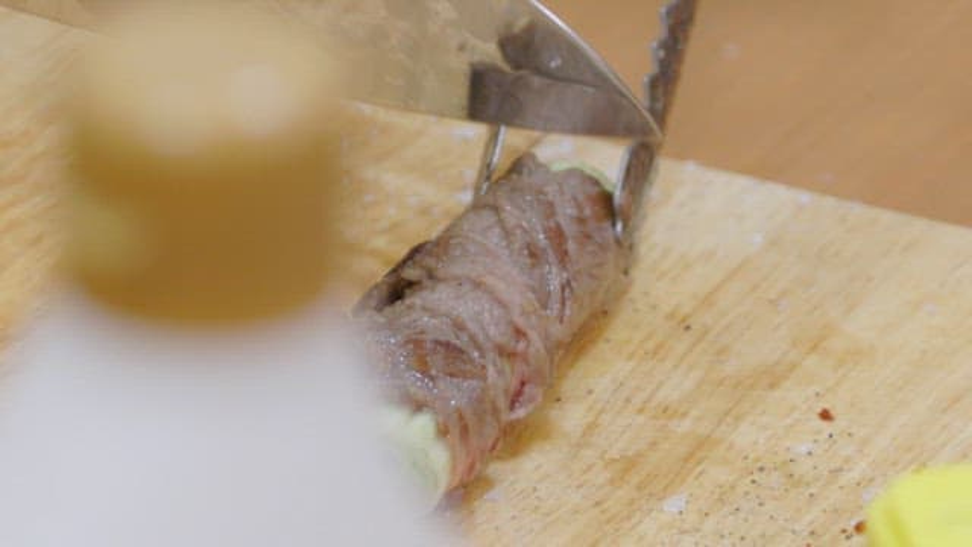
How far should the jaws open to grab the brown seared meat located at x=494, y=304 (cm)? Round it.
5 cm
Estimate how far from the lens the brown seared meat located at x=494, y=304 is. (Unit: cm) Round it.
70 cm
